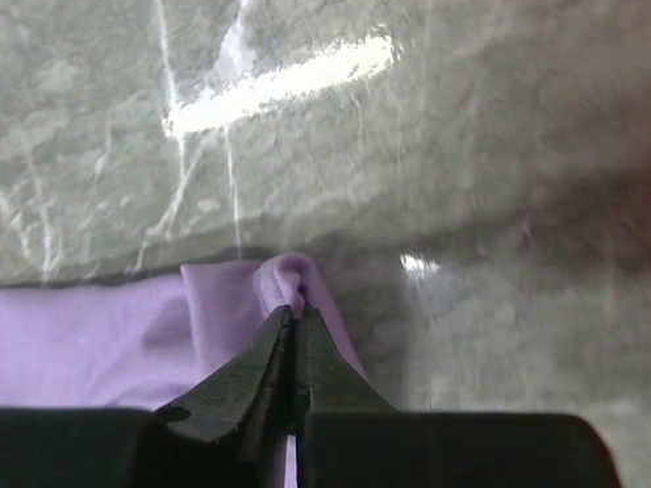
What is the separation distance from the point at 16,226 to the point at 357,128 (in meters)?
0.17

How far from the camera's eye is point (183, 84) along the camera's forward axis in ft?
0.58

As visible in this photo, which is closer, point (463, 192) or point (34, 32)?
point (463, 192)

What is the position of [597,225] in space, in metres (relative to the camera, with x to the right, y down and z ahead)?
(0.077, -0.005, 0.147)

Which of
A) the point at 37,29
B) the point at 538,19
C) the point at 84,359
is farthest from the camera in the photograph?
the point at 84,359

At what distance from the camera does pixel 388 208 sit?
0.550 feet

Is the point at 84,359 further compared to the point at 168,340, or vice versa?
the point at 84,359

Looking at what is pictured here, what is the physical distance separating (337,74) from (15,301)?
0.20m

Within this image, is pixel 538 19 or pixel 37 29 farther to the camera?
pixel 37 29

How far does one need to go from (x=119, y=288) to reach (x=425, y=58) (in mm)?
158

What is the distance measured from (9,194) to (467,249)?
198 millimetres

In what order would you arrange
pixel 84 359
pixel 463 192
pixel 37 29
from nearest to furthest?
pixel 463 192 → pixel 37 29 → pixel 84 359

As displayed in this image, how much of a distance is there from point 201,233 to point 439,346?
0.320 ft

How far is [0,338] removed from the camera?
0.865ft

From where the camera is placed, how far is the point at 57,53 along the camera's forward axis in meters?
0.19

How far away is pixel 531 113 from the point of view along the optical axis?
143 millimetres

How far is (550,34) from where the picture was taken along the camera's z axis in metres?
0.14

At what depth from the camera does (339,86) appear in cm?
15.9

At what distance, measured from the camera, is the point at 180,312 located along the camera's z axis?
0.689 ft

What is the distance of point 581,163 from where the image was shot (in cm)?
14.3

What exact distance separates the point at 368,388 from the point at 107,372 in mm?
190

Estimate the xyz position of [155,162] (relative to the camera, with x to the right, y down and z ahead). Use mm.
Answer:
(-64, -31, 193)

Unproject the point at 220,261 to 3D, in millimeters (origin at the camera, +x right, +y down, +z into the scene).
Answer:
(-41, 7, 200)
